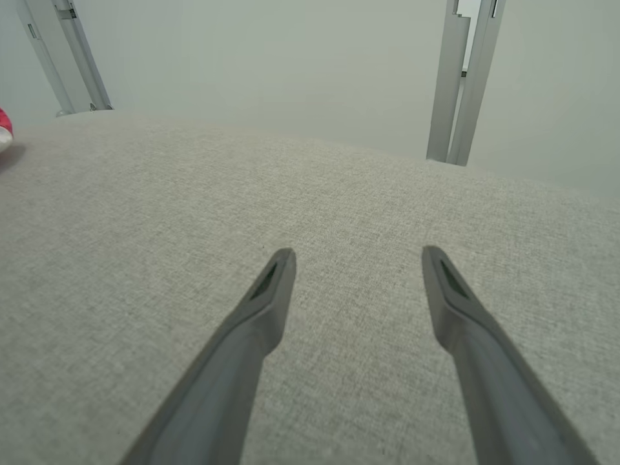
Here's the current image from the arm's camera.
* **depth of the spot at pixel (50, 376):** 4.9 in
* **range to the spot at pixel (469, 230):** 6.8 in
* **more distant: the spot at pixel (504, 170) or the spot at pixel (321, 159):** the spot at pixel (504, 170)
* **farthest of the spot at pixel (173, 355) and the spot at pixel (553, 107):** the spot at pixel (553, 107)
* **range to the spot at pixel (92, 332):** 5.4 in
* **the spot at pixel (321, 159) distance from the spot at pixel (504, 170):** 15.3 in
